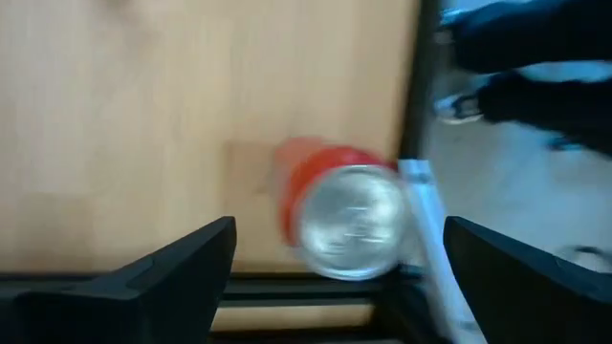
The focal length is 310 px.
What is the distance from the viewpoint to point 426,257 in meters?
0.228

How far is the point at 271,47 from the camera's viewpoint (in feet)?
0.788

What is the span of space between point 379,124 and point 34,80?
0.258 metres

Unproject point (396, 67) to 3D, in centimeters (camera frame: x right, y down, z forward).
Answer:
(7.6, -9.4, 26.7)

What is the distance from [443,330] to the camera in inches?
8.09

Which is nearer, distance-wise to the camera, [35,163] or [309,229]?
[309,229]

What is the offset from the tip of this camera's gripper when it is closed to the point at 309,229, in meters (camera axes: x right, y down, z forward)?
(-0.010, 0.007, 0.039)

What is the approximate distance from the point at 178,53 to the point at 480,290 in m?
0.234

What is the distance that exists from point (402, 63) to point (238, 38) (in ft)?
0.455

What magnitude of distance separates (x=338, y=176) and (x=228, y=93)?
13.6cm

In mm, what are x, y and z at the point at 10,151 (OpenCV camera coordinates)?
(-207, -17, 213)

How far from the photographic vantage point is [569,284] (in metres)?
0.060

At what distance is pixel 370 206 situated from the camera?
15.1 cm

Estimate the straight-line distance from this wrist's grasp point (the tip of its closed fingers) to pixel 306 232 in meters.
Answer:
0.042

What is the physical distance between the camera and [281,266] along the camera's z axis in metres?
0.276

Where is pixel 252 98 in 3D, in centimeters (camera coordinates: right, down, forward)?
(-4.4, -6.0, 24.4)

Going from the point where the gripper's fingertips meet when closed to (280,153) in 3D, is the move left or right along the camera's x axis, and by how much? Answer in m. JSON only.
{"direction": "left", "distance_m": 0.033}

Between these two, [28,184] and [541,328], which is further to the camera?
[28,184]

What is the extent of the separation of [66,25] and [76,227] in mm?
144

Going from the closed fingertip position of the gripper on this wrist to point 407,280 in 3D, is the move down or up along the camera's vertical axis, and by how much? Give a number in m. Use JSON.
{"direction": "down", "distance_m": 0.069}

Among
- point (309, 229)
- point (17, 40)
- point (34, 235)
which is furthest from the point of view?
point (34, 235)

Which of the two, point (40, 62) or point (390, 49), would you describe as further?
point (390, 49)

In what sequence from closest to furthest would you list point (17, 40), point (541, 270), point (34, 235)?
point (541, 270) < point (17, 40) < point (34, 235)

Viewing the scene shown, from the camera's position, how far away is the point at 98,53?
8.42 inches

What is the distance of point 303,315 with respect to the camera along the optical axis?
0.952ft

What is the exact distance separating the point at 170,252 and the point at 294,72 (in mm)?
201

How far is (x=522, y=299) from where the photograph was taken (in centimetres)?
7.1
